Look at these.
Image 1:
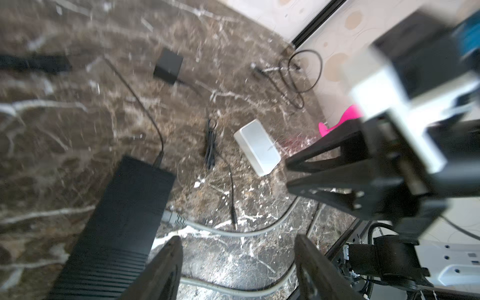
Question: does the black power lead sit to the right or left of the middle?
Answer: left

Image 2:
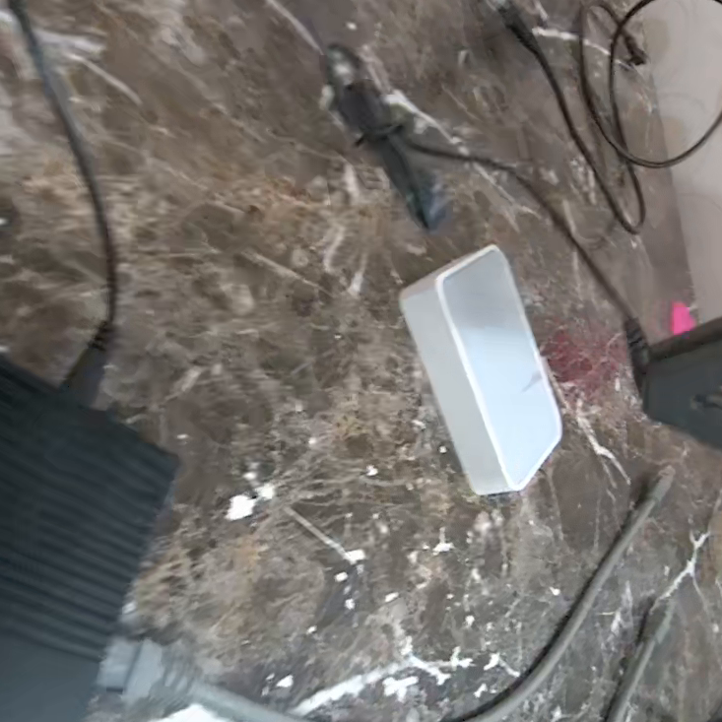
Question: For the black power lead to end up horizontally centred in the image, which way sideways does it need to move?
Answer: right

